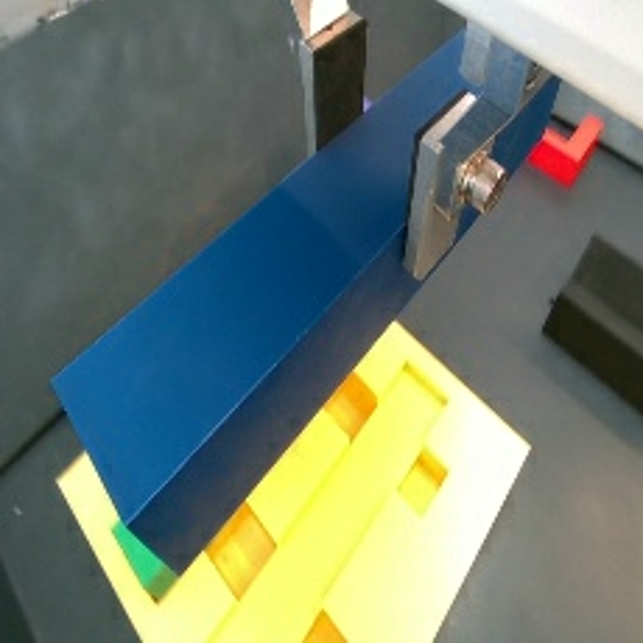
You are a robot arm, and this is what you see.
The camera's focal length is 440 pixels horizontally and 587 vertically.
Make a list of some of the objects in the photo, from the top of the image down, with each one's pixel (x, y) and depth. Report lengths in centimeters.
1. red L-shaped block: [563, 160]; 49.0 cm
2. yellow board with slots: [370, 526]; 28.1 cm
3. green block: [155, 577]; 24.3 cm

